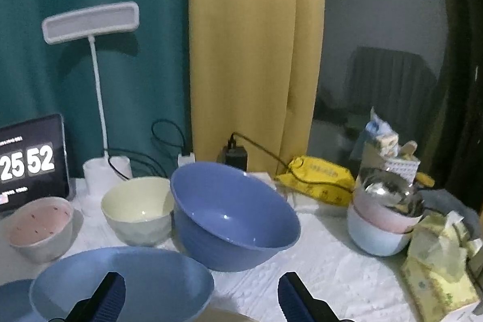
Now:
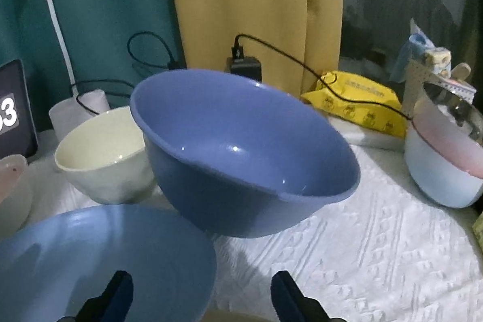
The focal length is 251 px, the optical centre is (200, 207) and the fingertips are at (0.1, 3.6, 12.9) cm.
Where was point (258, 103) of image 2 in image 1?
[243, 187]
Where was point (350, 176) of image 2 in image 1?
[292, 236]
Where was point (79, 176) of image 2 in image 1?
[120, 225]
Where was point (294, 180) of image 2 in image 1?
[261, 238]
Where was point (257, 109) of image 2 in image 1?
[242, 190]
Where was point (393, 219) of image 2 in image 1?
[332, 265]
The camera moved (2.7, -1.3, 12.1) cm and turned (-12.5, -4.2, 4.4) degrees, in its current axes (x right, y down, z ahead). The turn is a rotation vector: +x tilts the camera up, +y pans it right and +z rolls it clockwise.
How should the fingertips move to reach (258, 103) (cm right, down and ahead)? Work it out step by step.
Match in image 1: (243, 187)
Lens distortion: too large to triangulate
Depth by eye ≈ 21.0 cm
Right of the camera ≈ 5.3 cm
Down from the camera ≈ -9.4 cm
From the fingertips = (right, down, depth) − fingertips = (5.3, -9.4, 21.0) − (0.1, 3.6, 12.9) = (5.2, -13.0, 8.1) cm
Between the fingers? no
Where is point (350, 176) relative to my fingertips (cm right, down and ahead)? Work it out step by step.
Match in image 1: (292, 236)
Lens distortion: too large to triangulate
Depth by eye ≈ 15.0 cm
Right of the camera ≈ 10.3 cm
Down from the camera ≈ -2.1 cm
From the fingertips = (right, down, depth) − fingertips = (10.3, -2.1, 15.0) − (0.1, 3.6, 12.9) = (10.2, -5.7, 2.1) cm
Between the fingers? no
